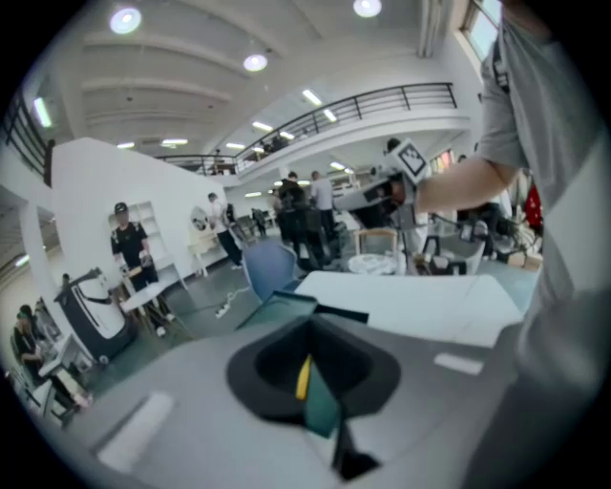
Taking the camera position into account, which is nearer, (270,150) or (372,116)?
(372,116)

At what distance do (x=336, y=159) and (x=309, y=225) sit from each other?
4.645m

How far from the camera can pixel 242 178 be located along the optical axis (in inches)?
207.48

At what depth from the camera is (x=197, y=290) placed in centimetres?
217.8

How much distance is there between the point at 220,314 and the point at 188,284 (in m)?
1.799

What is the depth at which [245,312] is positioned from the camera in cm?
150.5

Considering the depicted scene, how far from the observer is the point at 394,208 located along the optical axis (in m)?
0.244

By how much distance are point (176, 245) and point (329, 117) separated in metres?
5.246

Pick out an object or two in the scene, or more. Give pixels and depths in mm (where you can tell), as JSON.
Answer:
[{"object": "yellow handle", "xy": [303, 377]}, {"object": "container", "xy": [278, 308], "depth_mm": 331}]

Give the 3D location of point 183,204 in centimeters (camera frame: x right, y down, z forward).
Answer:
(-281.8, -90.9, 261.6)

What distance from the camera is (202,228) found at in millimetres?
3065

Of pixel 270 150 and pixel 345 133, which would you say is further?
pixel 270 150

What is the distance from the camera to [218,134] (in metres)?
5.154

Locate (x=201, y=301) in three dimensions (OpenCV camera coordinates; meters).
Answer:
(-1.621, 0.875, 1.832)

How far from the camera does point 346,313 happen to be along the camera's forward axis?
29.4 centimetres

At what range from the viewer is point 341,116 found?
313.2 cm

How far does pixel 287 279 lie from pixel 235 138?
28.489 feet

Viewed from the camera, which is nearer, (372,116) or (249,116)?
(372,116)
